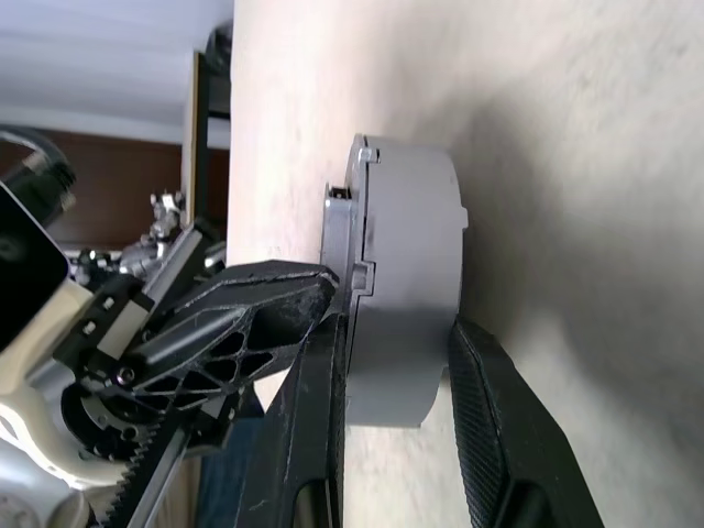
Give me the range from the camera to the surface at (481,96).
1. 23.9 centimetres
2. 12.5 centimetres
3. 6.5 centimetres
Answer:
2.
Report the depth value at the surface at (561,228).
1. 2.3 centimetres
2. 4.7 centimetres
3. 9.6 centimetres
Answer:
3.
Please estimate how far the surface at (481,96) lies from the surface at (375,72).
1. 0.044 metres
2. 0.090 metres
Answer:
2.
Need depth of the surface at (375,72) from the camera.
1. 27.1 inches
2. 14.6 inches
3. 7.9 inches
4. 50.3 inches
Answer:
3.
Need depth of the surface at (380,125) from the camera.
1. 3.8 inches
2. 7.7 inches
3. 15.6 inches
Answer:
2.
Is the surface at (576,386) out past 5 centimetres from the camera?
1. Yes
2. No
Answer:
1.
